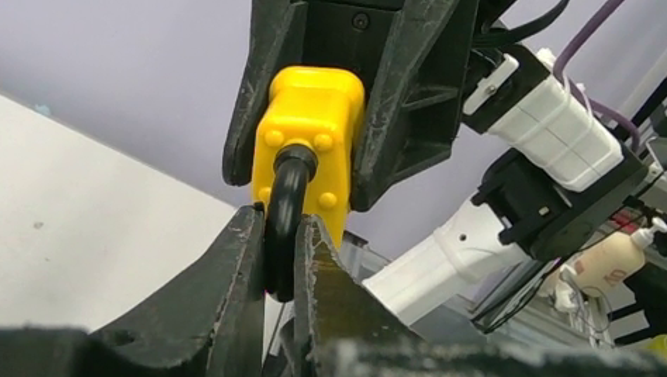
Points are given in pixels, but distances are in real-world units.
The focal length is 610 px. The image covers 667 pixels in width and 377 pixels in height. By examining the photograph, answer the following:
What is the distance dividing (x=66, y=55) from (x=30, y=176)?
0.193 meters

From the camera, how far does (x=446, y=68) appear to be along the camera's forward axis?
20.8 centimetres

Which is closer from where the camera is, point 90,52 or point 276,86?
point 276,86

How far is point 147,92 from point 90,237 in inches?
9.14

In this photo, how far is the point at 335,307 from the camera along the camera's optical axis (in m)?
0.088

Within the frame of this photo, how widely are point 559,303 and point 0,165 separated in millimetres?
900

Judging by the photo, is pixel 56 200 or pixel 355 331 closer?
pixel 355 331

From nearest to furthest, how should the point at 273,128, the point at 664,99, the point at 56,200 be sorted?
the point at 273,128 → the point at 664,99 → the point at 56,200

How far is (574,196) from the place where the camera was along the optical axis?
52.4 centimetres

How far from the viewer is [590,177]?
0.504 meters

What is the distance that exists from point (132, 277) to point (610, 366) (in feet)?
2.461

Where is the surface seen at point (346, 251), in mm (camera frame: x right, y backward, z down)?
(19, -922, 92)

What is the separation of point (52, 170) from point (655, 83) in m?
0.782

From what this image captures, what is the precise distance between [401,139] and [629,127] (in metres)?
0.569

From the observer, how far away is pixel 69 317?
26.03 inches

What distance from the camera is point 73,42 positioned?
833mm

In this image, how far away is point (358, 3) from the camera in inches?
8.59

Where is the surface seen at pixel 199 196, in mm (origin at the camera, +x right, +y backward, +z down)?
(-195, -875, 10)

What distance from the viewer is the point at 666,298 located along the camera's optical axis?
163.0 centimetres

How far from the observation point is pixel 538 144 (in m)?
0.449

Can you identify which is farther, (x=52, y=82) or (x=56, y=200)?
(x=52, y=82)

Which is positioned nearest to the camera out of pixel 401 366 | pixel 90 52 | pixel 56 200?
pixel 401 366

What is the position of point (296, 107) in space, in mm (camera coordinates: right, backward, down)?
(-10, -156, -21)
